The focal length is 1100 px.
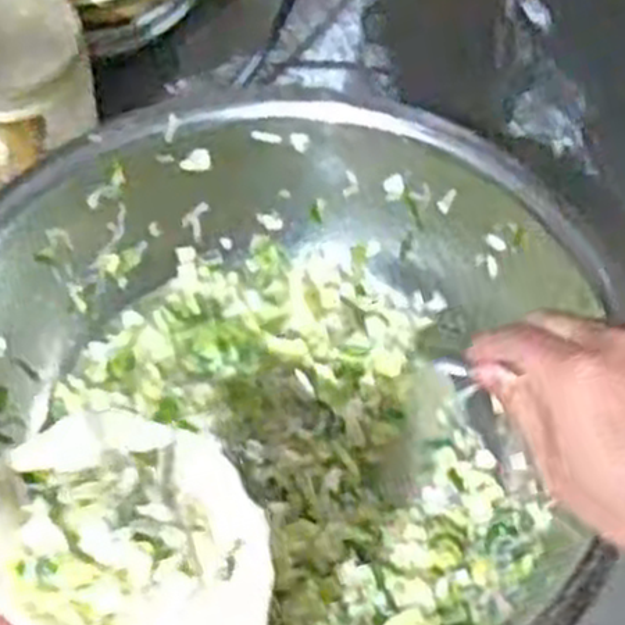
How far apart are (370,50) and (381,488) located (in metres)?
0.36

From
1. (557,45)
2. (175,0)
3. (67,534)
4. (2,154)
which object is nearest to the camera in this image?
(67,534)

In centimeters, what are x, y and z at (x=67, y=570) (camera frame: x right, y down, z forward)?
(-9.4, 9.8, 41.0)

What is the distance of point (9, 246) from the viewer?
2.057 feet

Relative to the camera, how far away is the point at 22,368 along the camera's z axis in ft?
2.14

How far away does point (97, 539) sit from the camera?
0.41 meters

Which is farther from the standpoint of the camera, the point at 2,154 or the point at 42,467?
the point at 2,154

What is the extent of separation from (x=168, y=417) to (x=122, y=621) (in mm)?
247

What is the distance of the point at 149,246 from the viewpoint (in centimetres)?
69.3

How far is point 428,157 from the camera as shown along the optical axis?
64.9cm

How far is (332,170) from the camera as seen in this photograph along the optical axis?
0.68 metres

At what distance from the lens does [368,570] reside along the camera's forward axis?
59.8 cm

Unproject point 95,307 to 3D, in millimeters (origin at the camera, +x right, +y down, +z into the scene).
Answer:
(-135, -3, 681)

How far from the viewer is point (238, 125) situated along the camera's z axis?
67.2 cm

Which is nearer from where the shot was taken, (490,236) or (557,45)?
(490,236)

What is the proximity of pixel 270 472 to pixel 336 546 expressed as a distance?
0.06m

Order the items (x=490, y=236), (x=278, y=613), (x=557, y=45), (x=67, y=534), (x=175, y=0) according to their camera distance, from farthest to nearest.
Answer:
(x=557, y=45) > (x=175, y=0) > (x=490, y=236) > (x=278, y=613) > (x=67, y=534)

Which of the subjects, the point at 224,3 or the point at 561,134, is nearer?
the point at 561,134

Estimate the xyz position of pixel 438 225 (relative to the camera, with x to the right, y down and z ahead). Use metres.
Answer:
(0.075, -0.051, 0.669)

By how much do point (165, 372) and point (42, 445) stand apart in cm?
22.4

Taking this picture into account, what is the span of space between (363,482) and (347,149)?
199mm

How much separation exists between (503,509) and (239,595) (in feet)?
0.76

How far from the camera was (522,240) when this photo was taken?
624mm
